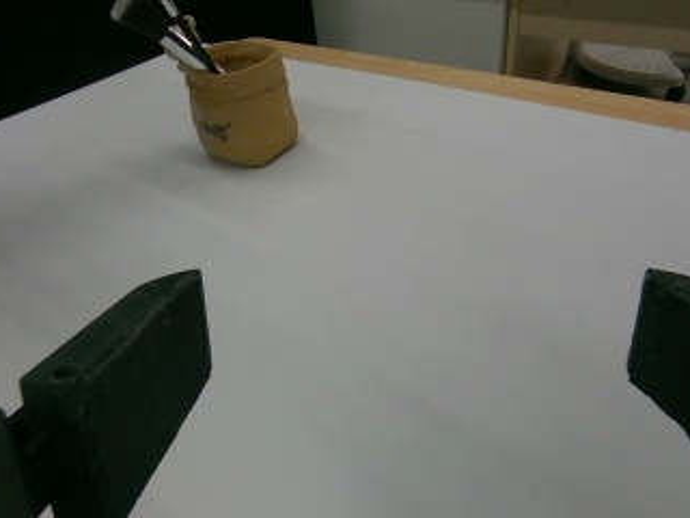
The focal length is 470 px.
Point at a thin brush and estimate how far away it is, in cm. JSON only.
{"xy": [156, 24], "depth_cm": 30.6}
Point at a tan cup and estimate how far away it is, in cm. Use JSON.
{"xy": [242, 113], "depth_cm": 34.8}
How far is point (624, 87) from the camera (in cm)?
174.3
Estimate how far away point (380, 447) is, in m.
0.195
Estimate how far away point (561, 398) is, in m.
0.204
